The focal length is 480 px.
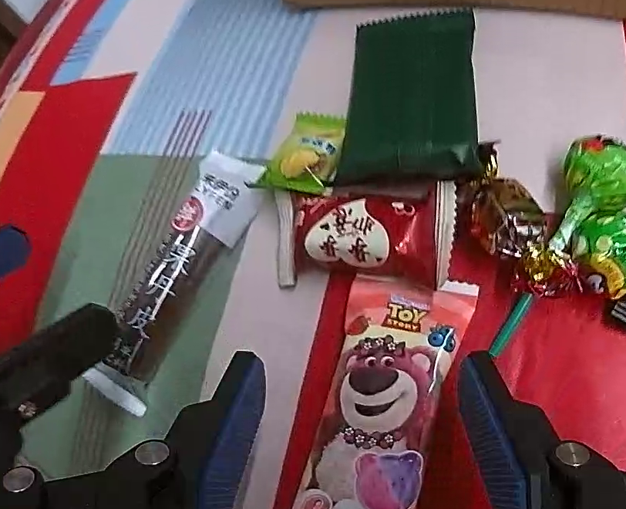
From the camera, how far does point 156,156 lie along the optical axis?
0.695 feet

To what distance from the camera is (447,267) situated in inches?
5.22

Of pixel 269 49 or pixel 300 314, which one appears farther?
pixel 269 49

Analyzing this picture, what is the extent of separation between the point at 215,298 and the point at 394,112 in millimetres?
93

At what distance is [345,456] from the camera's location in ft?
0.406

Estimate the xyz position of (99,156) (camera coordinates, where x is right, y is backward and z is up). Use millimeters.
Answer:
(-113, -229, 50)

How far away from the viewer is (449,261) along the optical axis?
13.3 centimetres

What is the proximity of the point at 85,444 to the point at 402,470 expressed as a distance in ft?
0.435

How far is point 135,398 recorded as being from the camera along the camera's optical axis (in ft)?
0.533

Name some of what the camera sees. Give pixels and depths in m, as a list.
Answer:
- small green candy (308, 155): 0.160 m
- dark green pack (412, 105): 0.157 m
- red heart pack (366, 236): 0.138 m
- pink Lotso pack (362, 460): 0.122 m

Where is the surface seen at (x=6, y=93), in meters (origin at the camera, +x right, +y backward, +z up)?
(-0.249, -0.307, 0.123)

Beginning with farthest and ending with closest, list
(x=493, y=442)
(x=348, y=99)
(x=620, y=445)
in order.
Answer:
(x=348, y=99) → (x=620, y=445) → (x=493, y=442)

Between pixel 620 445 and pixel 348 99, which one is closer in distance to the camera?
pixel 620 445

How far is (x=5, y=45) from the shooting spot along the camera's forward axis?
0.847 m

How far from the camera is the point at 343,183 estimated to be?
0.508 ft

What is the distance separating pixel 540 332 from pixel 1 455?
14.9cm

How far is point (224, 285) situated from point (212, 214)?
2.6cm

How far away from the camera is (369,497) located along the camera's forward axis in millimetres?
117
